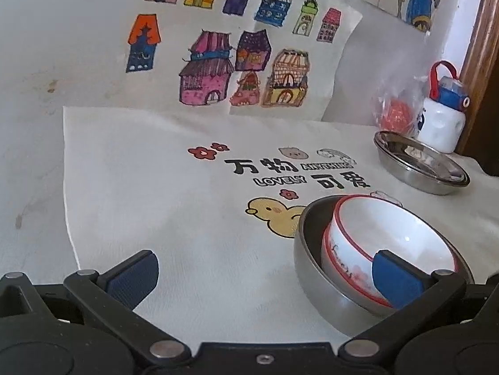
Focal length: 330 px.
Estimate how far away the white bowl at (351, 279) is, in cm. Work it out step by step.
Actual size ≈ 1.6 cm
Edge pixels: (338, 288), (361, 267)
Apparent size = √((361 − 338)² + (288 − 267)²) = 31 px
Depth = focal length × actual size / apparent size = 330 × 1.6 / 31 = 17.0 cm
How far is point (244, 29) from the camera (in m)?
0.451
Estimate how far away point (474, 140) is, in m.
0.704
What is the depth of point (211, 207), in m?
0.280
